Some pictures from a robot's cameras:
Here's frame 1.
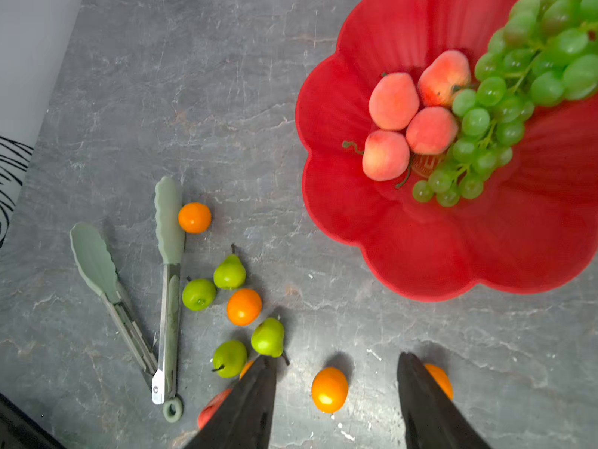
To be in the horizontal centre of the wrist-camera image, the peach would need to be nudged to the left.
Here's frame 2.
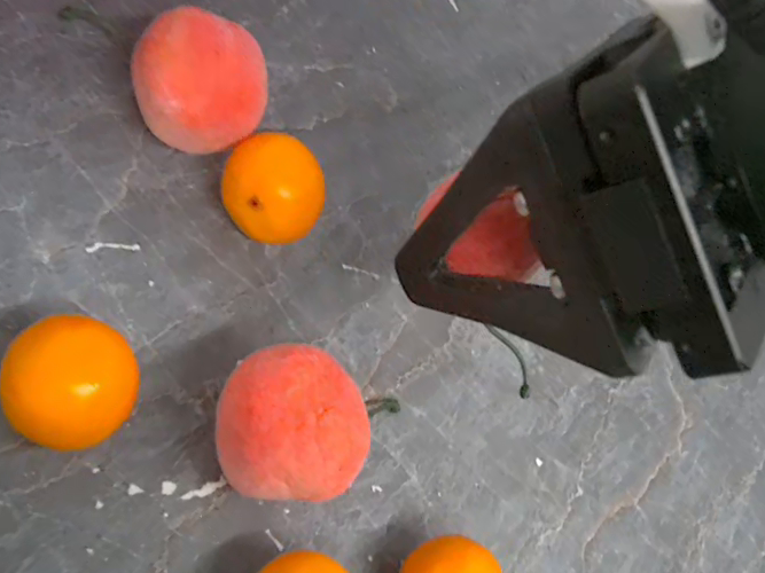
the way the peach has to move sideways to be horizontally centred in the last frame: right.
